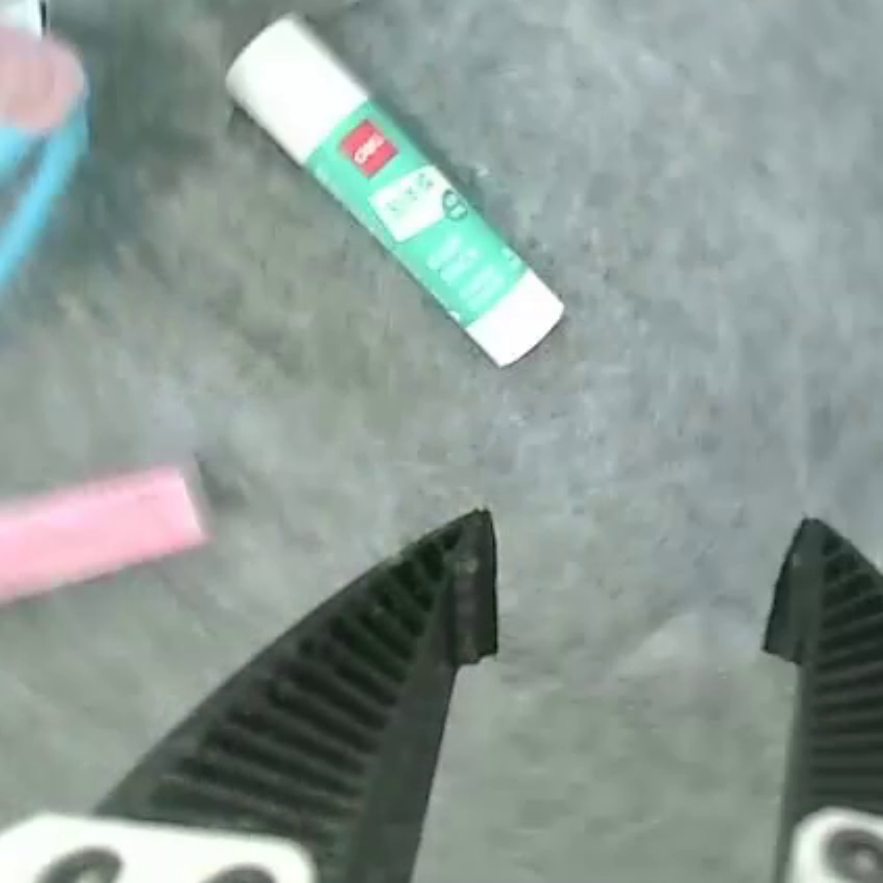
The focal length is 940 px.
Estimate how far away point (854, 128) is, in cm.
22.8
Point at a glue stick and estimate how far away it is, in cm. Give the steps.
Location: (284, 80)
Edge pixels: (251, 42), (538, 342)
Size in pixels = √((538 - 251)² + (342 - 42)²) = 415 px
True size ≈ 8.5 cm
Distance from the camera = focal length × true size / size in pixels = 940 × 8.5 / 415 = 19.3 cm
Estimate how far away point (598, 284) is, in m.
0.22
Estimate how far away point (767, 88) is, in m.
0.22
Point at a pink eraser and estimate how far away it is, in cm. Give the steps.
Location: (1, 552)
Edge pixels: (31, 498), (52, 587)
Size in pixels = √((52 - 31)² + (587 - 498)²) = 91 px
True size ≈ 1.9 cm
Distance from the camera = focal length × true size / size in pixels = 940 × 1.9 / 91 = 19.6 cm
